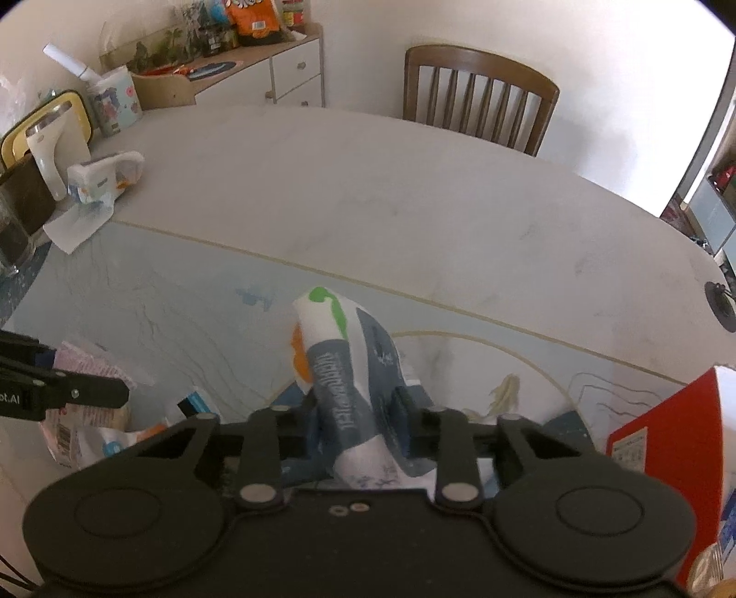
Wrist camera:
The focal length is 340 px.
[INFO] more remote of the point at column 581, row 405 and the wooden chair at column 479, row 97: the wooden chair at column 479, row 97
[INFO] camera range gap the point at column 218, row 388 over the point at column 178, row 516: 6.6 in
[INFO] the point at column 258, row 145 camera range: 15.5 in
